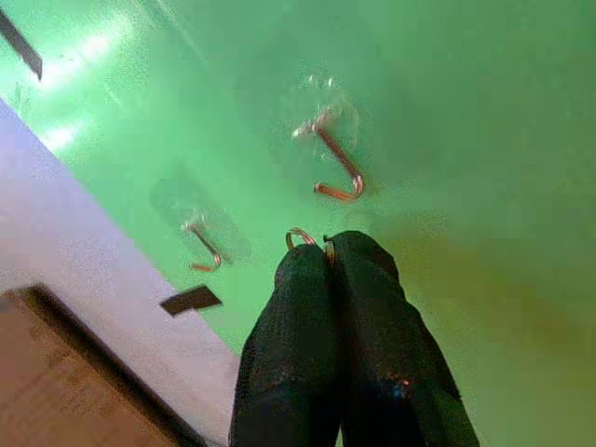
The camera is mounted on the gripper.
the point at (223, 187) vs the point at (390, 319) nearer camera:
The point at (390, 319).
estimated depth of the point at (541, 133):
7.7 centimeters.
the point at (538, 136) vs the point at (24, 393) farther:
The point at (24, 393).
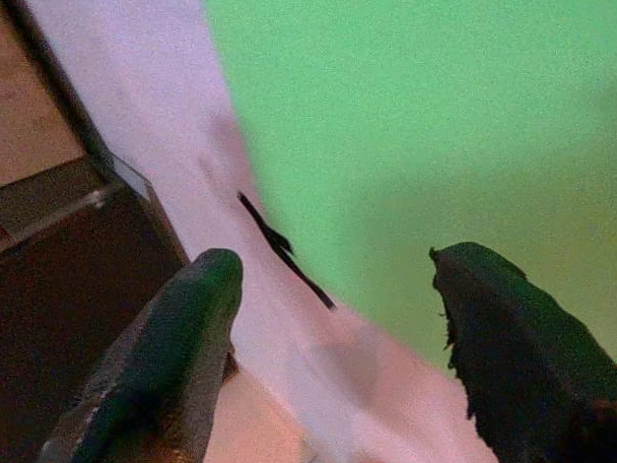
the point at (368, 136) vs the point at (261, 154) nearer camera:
The point at (368, 136).
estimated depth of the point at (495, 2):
9.8 centimeters.
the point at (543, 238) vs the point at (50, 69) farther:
The point at (50, 69).
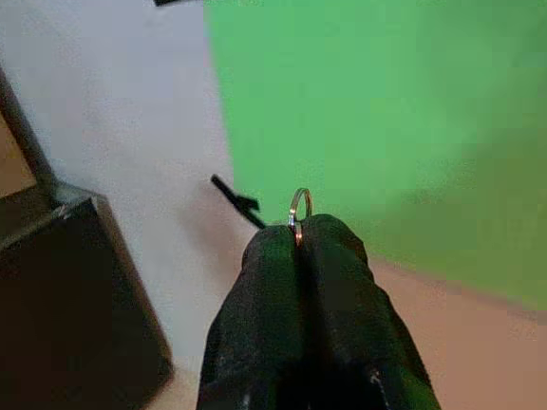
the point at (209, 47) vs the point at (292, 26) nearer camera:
The point at (292, 26).
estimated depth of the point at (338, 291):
6.6 centimeters.
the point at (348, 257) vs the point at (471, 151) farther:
The point at (471, 151).
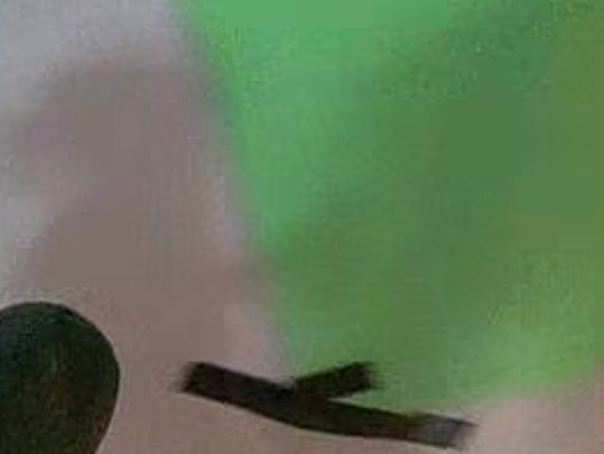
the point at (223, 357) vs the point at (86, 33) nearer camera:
The point at (86, 33).
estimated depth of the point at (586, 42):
28.5 centimeters.
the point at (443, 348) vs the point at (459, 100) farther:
The point at (443, 348).
